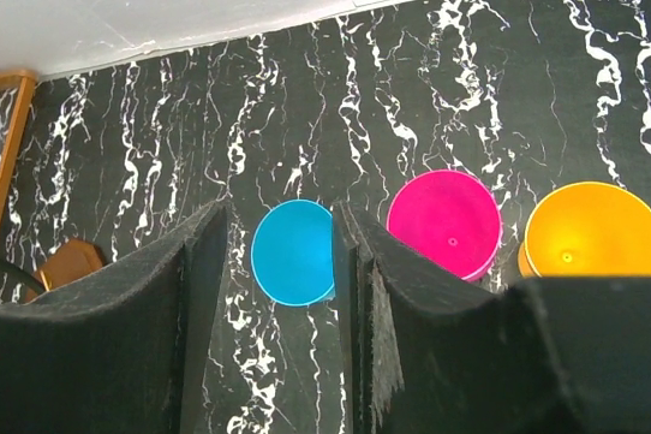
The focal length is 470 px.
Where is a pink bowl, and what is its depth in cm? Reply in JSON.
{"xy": [443, 212], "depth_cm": 37.2}
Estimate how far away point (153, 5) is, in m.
0.643
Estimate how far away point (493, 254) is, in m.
0.333
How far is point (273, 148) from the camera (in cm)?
60.6
